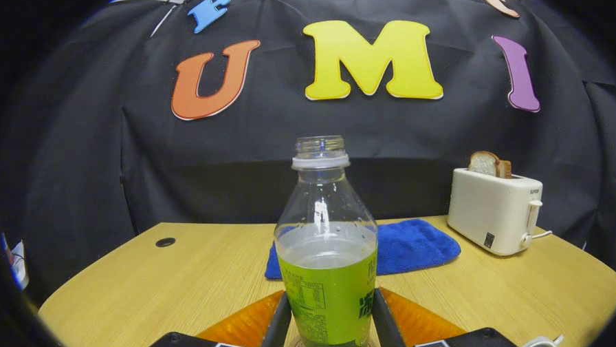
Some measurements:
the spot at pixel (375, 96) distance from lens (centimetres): 46
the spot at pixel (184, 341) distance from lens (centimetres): 6
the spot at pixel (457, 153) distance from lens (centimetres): 44
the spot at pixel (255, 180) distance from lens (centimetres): 53
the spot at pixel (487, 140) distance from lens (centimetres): 42
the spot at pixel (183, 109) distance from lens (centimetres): 56
